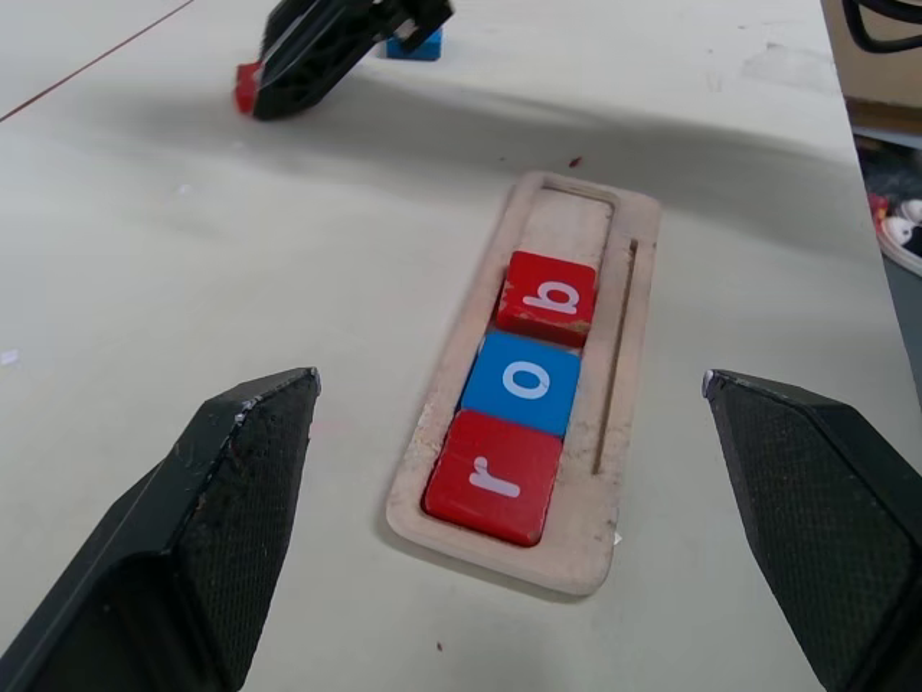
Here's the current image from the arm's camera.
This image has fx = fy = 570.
- From a fixed spot the same distance from both, which of the blue block at pixel <523, 378> or the wooden tray at pixel <562, 216> would need less zoom to fill the frame?
A: the blue block
B: the wooden tray
- B: the wooden tray
- If a lid made to fit the blue block at pixel <523, 378> were put over the wooden tray at pixel <562, 216>, would it be too small?
A: no
B: yes
- B: yes
